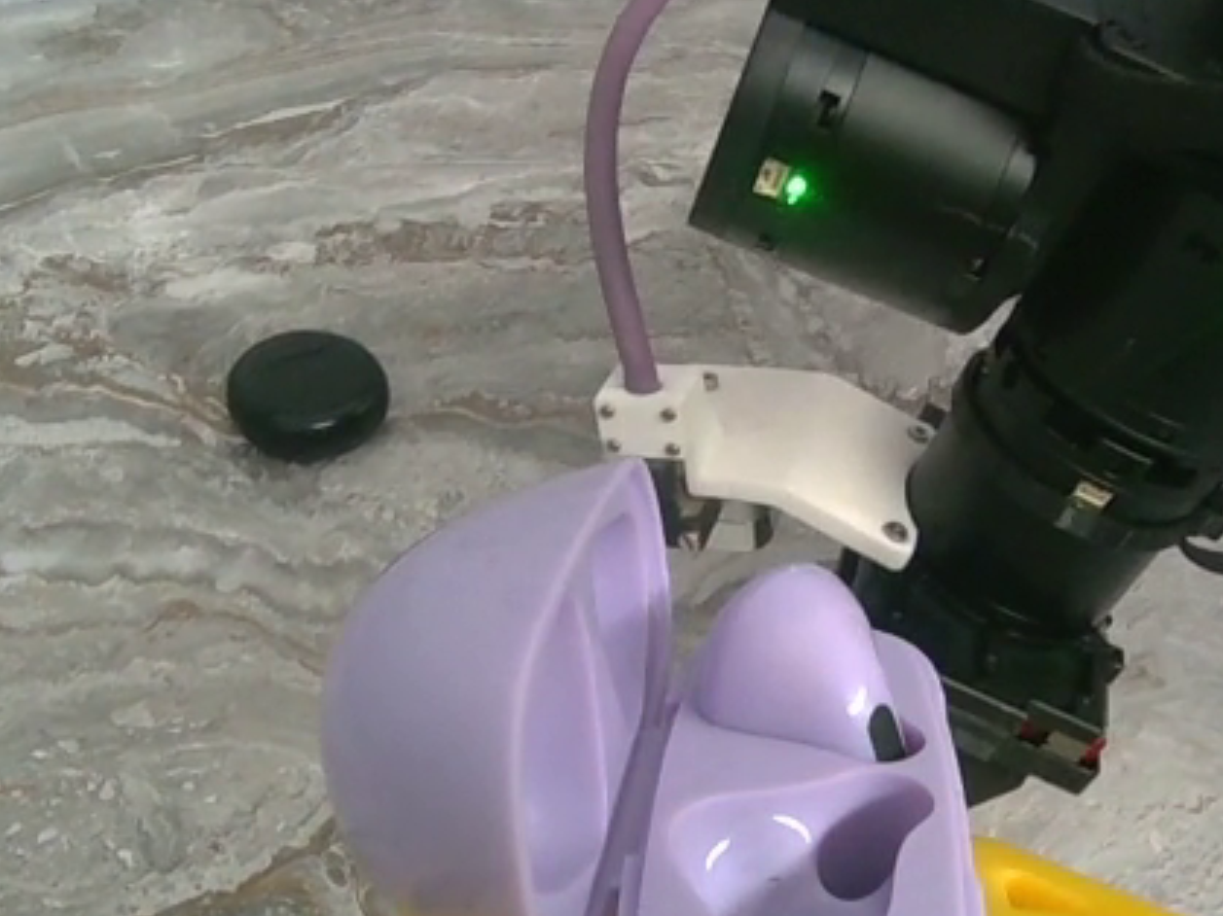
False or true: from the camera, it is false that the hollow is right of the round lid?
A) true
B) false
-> B)
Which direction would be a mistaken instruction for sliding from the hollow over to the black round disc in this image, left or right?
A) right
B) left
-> A)
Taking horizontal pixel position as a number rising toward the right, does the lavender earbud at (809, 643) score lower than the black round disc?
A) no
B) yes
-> A)
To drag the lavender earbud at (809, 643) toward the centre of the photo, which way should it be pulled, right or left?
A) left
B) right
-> A)
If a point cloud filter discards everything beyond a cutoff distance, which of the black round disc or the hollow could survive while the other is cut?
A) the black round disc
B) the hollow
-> B)
